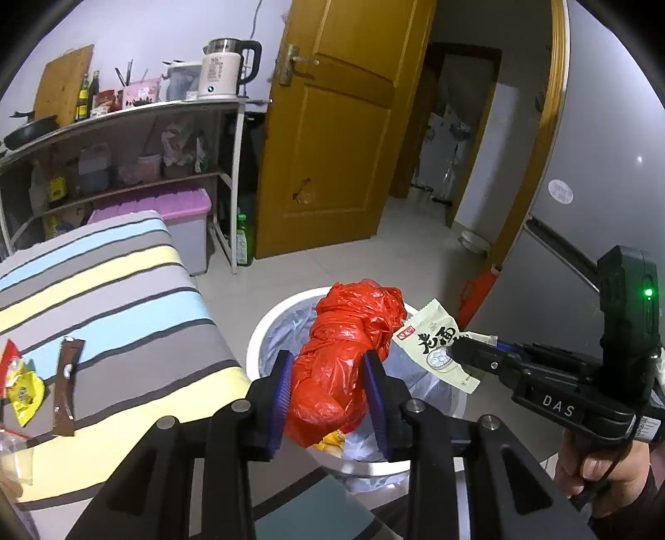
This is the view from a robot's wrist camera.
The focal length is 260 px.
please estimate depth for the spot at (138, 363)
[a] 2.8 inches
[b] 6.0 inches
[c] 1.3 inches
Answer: [b]
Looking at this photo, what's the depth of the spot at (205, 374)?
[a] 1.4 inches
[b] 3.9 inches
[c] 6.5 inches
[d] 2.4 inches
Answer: [c]
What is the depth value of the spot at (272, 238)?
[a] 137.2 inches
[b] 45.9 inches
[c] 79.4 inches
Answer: [b]
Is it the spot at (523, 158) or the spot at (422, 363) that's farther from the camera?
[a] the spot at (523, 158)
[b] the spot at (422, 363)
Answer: [a]
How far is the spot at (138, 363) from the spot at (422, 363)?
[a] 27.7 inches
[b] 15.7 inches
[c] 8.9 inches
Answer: [c]
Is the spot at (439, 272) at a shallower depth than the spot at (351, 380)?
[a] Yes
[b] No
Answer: [b]
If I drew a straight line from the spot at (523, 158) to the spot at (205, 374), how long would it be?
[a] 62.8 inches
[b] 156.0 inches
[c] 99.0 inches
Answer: [c]
